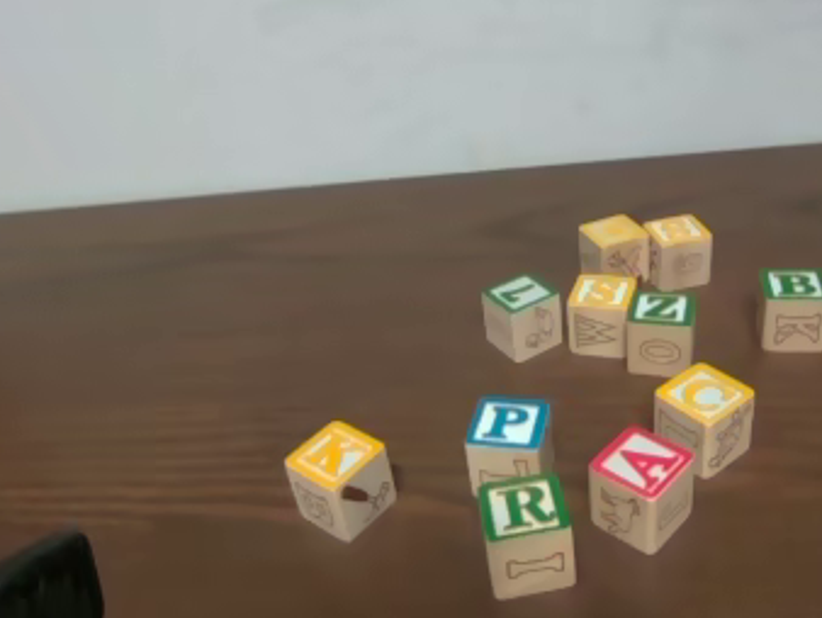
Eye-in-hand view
To avoid crossing, the arm entering from the image's right edge should take which object, the blue-lettered cube at <511, 419> or the yellow block at <339, 451>?
Answer: the blue-lettered cube
To push the yellow block at <339, 451> closer to the blue-lettered cube at <511, 419>, which way in the camera image should the gripper shove it, left or right?
Answer: right
